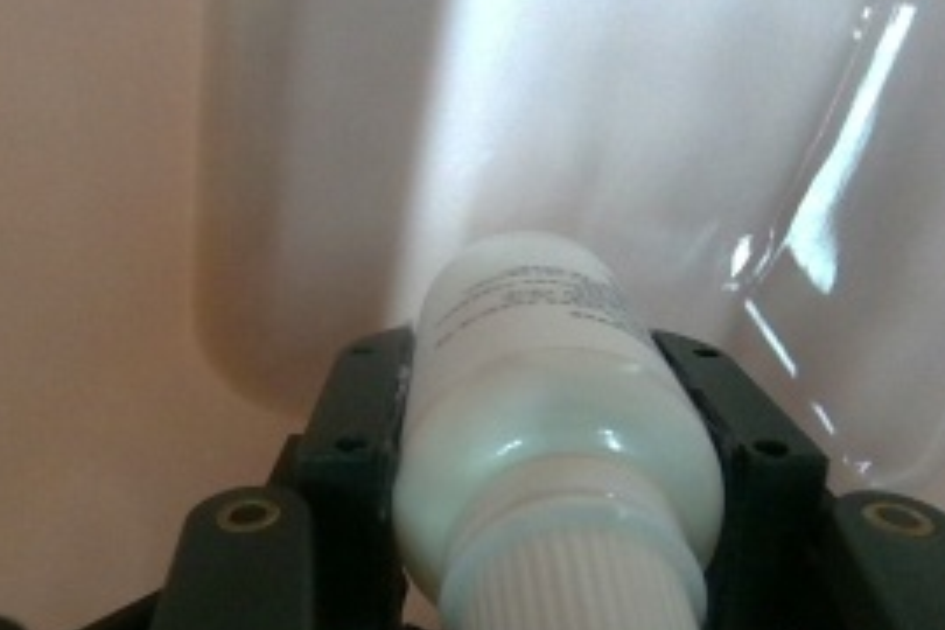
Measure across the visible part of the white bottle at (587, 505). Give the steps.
Actual size ~ 3.2 cm
Opposite edges: (393, 505), (719, 505)
Size in the image = 719 - 393 = 326 px
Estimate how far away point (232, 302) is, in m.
0.135
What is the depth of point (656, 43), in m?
0.112
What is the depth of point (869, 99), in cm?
11.3
